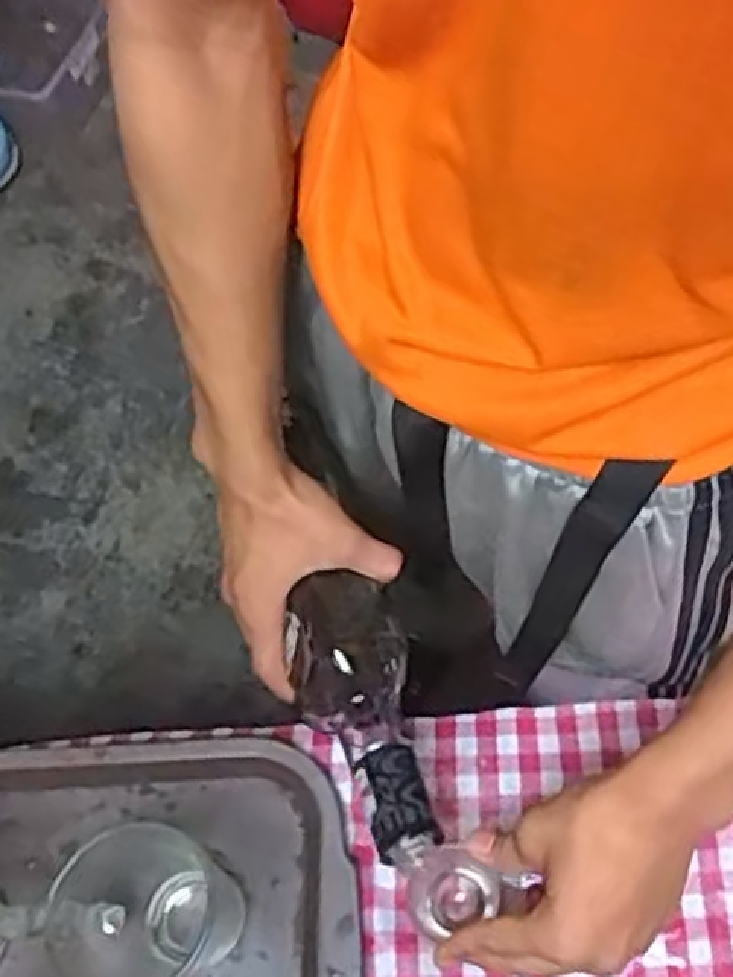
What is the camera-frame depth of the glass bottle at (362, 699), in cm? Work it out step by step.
Opposite edges: (334, 569), (390, 866)
True span across the line of sight ~ 16.3 cm
Span in pixels = sqrt((390 - 334)**2 + (866 - 569)**2) = 302 px
Focal length ~ 1000 px
Distance from the camera = focal length * true span / span in pixels = 1000 * 16.3 / 302 = 54.0 cm
